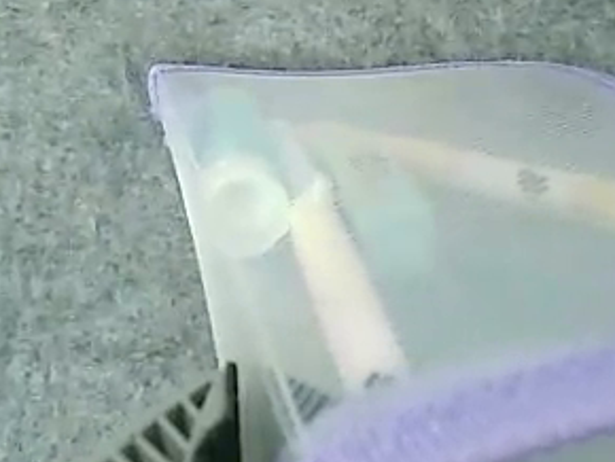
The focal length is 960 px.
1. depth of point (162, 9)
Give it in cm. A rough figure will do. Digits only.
29
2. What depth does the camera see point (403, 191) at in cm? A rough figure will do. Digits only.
25
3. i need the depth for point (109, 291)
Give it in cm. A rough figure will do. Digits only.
28
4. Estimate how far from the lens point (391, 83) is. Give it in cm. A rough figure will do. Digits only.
28
